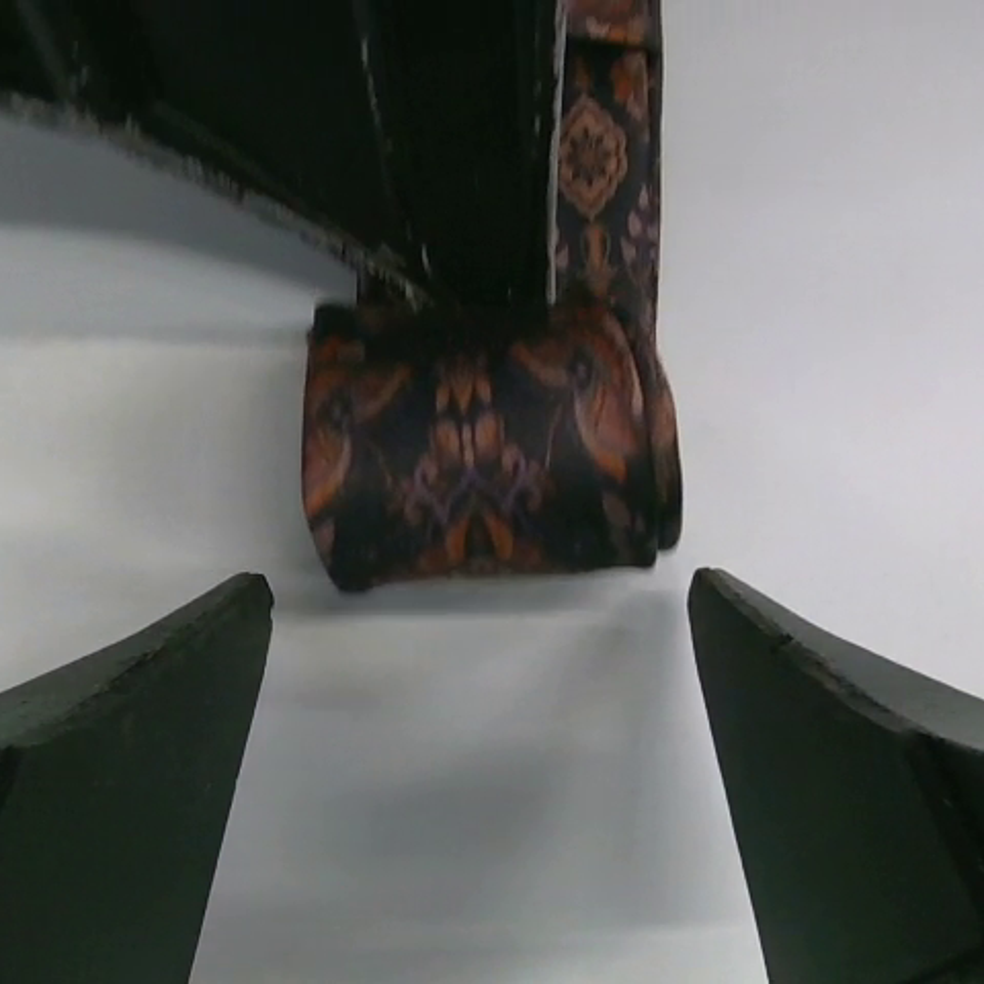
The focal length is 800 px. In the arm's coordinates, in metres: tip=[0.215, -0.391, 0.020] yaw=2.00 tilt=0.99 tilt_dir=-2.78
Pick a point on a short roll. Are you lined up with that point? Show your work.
Short roll: at (480, 462)
Spot straight below the gripper: (476, 593)
Offset right in the picture ≈ -0.002 m
Offset up in the picture ≈ 0.020 m
Picture right, in the arm's axes = (cos(yaw), sin(yaw)) = (cos(2.00), sin(2.00)) = (-0.416, 0.909)
Picture up, in the arm's axes = (-sin(yaw), cos(yaw)) = (-0.909, -0.416)
Move = offset right × picture right + offset up × picture up = -0.002 × (-0.416, 0.909) + 0.020 × (-0.909, -0.416) = (-0.017, -0.010) m
New position = tip + move = (0.215, -0.391) + (-0.017, -0.010) = (0.198, -0.401) m
Distance to move = √((-0.017)² + (-0.010)²) = 0.01972 m
Lined up (within 0.02 m)? 0.01972 < 0.02, so yes
